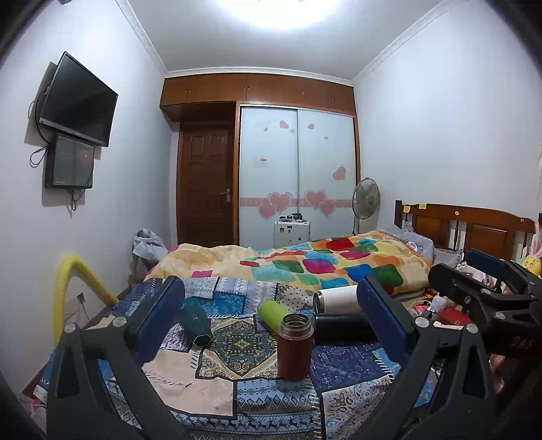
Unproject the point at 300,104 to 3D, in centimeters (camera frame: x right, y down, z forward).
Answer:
(36.0, -142.5, 232.0)

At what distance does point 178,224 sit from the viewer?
2.92 meters

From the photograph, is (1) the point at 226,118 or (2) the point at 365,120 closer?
(2) the point at 365,120

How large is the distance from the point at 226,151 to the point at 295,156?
1.09 metres

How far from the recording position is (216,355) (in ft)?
1.12

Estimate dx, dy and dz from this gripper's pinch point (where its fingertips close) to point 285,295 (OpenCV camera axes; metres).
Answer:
(0.053, 0.264, 0.630)

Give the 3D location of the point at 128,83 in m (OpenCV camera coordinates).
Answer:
(-1.329, -1.248, 1.281)

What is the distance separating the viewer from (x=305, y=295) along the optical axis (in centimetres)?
77.4

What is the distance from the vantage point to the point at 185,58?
1.80 meters

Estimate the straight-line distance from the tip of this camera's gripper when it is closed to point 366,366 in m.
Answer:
0.36

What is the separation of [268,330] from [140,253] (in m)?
1.66

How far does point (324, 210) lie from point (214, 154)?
175.1 cm

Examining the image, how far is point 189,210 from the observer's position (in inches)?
115.05

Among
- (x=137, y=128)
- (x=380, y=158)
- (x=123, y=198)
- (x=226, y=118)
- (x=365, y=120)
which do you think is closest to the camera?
(x=123, y=198)

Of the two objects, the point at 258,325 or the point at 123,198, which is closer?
the point at 258,325

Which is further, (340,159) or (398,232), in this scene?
(340,159)

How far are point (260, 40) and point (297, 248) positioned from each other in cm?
210.6

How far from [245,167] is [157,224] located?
1325mm

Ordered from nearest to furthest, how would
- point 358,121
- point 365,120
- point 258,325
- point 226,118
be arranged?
point 258,325 < point 365,120 < point 358,121 < point 226,118

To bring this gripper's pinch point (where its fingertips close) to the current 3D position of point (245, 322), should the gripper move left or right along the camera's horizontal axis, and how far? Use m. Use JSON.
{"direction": "left", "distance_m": 0.070}

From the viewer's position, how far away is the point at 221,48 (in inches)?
66.90

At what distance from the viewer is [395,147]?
5.639ft

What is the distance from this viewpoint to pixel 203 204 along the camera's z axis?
293.6 centimetres

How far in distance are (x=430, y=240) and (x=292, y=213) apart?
159.5 cm

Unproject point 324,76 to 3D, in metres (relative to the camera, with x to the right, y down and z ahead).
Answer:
(0.711, -1.922, 2.284)

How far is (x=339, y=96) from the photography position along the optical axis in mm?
2370

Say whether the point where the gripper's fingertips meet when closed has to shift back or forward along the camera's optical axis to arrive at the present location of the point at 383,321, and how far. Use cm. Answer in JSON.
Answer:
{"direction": "back", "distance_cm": 5.1}
